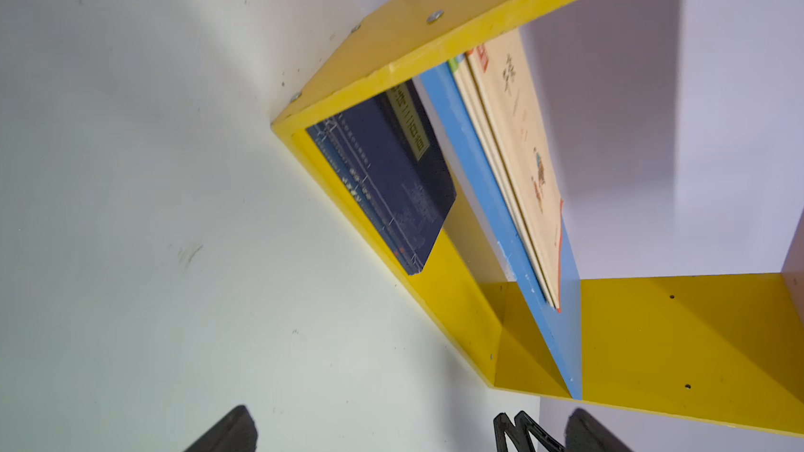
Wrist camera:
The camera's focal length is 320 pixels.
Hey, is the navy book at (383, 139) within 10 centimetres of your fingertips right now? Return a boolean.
False
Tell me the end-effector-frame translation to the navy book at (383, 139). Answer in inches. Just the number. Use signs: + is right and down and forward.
(-1.0, -1.1, 10.2)
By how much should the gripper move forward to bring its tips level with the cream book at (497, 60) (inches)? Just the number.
8.2
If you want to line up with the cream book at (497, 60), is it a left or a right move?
right
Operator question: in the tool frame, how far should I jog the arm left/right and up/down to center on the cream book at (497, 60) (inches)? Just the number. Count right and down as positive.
(2.6, -3.6)
